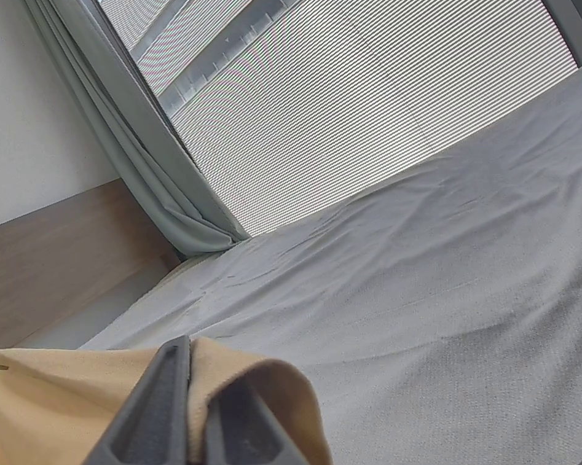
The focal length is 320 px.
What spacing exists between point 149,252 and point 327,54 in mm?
1005

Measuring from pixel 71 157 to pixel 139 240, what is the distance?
0.463 m

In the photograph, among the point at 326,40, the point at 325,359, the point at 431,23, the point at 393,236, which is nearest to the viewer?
the point at 325,359

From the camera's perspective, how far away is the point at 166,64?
110.7cm

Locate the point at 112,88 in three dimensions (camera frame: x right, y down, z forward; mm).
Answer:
(-690, -570, 1043)

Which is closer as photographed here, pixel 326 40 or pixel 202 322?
pixel 202 322

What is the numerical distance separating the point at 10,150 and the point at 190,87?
76.9cm

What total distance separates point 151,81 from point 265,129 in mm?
568

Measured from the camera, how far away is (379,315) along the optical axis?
1.225 ft

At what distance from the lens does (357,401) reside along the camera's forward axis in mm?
270

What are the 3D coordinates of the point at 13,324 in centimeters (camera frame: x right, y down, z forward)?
(-81.2, 32.7, 73.3)

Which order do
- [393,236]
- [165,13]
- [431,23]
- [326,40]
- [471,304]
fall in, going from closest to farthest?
[471,304], [393,236], [431,23], [326,40], [165,13]

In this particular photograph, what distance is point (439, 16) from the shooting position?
79.1 centimetres

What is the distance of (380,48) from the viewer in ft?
2.874

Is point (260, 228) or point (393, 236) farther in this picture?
point (260, 228)

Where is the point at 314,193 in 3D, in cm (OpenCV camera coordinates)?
(8.4, -13.2, 111.9)

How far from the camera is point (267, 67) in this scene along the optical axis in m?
0.995

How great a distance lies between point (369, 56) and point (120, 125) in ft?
3.112

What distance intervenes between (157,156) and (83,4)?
81.4cm

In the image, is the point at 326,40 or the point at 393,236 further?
the point at 326,40

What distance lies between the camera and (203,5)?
965 mm

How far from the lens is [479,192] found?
0.496 meters

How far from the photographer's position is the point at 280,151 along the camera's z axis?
1098 millimetres
